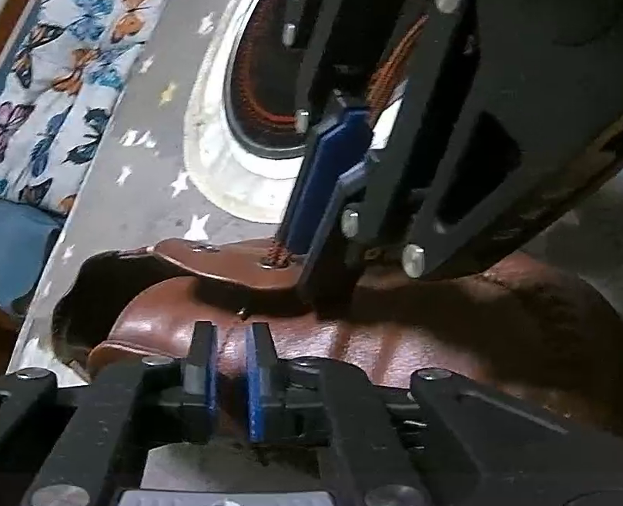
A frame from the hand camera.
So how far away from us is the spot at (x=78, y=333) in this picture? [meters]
0.27 m
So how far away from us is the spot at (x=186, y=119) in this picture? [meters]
0.44 m
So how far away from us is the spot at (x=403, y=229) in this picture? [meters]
0.13 m
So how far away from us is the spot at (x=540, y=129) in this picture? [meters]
0.08 m
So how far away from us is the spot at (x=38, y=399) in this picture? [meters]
0.08 m
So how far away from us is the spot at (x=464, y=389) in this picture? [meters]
0.10 m
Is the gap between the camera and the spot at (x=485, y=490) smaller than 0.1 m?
Yes
